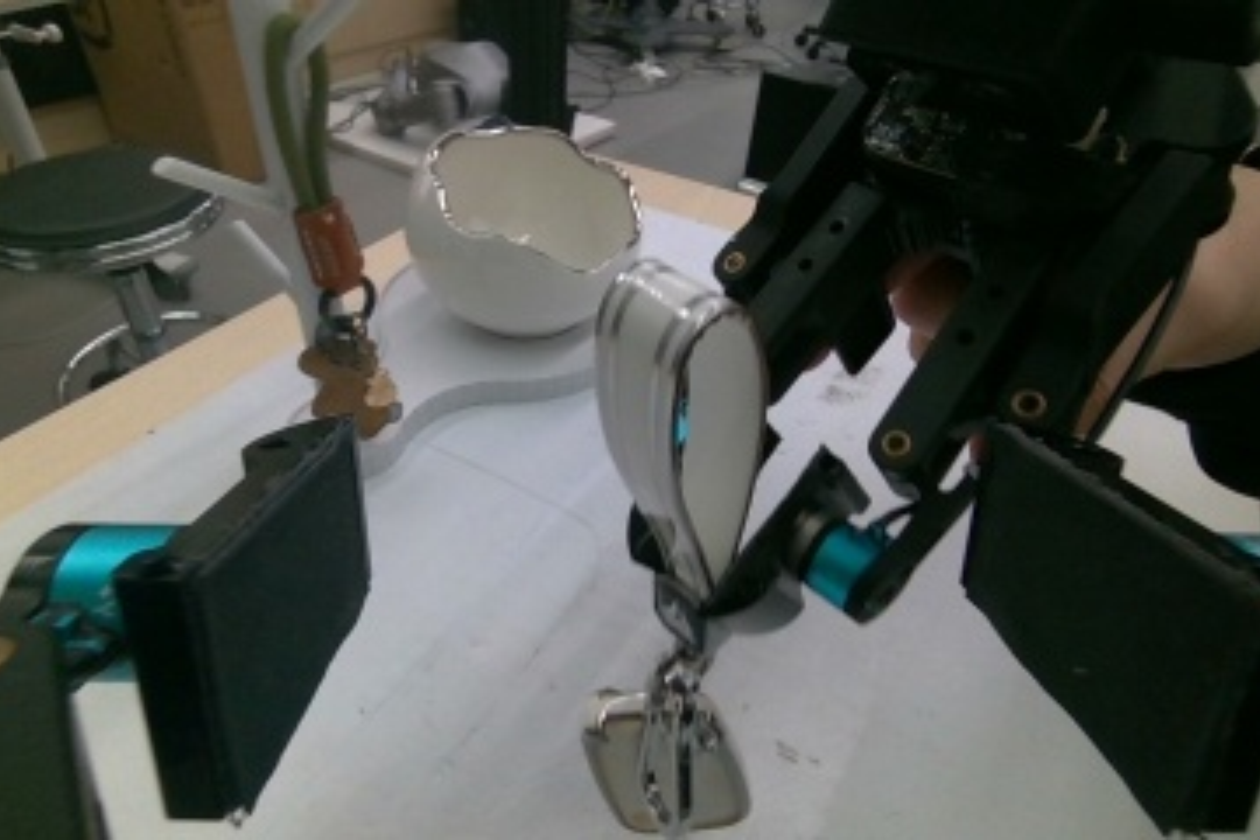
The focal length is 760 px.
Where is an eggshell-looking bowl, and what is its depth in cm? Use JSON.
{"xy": [523, 208], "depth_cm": 46.8}
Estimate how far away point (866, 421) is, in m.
0.422
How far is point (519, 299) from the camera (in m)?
0.400
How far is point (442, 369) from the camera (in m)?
0.417
